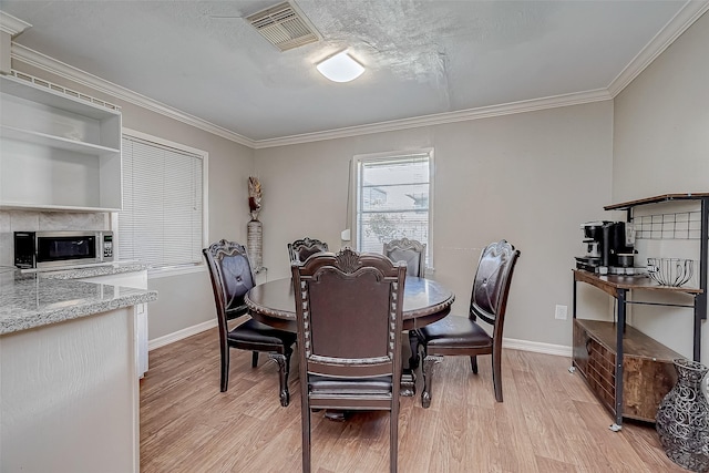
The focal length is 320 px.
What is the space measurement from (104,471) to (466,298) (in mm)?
3128

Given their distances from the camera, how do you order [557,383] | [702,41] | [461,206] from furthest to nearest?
[461,206] > [557,383] > [702,41]

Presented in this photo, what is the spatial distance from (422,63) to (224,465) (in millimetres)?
2856

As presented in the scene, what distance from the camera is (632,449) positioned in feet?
5.61

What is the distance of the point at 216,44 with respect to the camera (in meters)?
2.16

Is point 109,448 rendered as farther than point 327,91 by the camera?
No

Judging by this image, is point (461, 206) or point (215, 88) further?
point (461, 206)

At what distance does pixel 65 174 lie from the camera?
2506 millimetres

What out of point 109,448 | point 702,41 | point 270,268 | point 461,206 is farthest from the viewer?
point 270,268

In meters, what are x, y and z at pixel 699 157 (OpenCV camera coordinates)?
(1.97, -0.45, 1.80)

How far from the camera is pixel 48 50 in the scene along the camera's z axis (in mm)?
2230

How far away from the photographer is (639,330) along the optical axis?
2.34 metres

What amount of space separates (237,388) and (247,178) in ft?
9.38

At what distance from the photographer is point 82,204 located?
2604 millimetres

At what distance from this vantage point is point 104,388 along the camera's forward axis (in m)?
1.04

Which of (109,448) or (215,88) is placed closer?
(109,448)

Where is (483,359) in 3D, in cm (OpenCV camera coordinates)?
(120, 114, 293)

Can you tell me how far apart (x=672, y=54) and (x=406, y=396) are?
2863mm

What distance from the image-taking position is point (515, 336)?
3207 millimetres

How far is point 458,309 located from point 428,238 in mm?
840

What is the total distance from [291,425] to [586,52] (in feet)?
10.5

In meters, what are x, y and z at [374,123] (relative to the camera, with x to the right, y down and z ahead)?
(0.24, -1.33, 3.72)

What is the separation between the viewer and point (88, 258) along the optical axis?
240 cm
